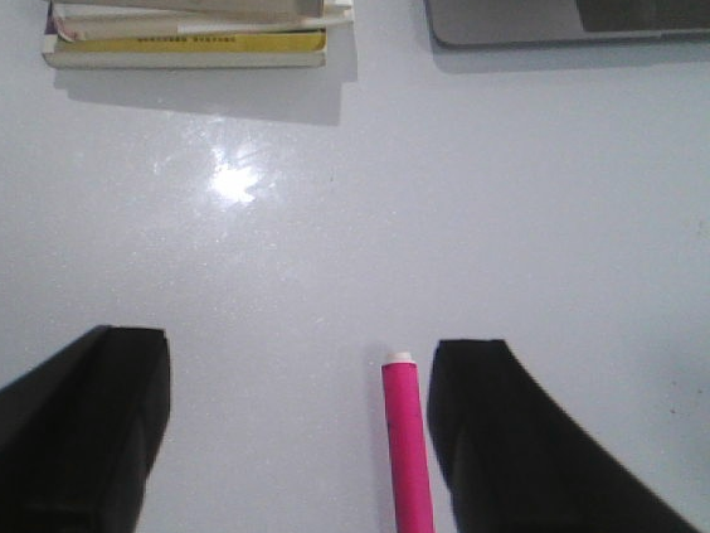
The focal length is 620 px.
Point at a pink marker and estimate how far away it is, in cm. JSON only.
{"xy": [400, 382], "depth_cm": 27.0}
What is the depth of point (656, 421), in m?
0.281
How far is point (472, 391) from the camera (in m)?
0.095
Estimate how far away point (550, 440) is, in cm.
8.4
